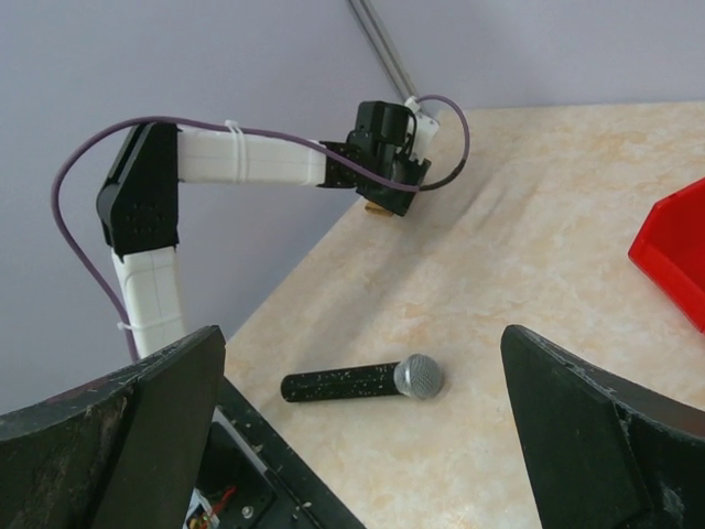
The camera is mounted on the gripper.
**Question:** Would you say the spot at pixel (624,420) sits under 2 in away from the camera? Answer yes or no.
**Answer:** No.

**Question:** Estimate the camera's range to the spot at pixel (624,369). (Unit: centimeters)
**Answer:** Approx. 45.0 cm.

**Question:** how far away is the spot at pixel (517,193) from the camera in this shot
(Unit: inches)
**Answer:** Approx. 28.2 in.

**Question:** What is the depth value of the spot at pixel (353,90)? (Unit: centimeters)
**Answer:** Approx. 98.1 cm.

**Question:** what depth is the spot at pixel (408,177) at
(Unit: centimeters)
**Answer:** Approx. 71.1 cm.

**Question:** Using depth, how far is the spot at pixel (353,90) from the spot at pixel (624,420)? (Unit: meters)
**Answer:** Approx. 0.982 m.

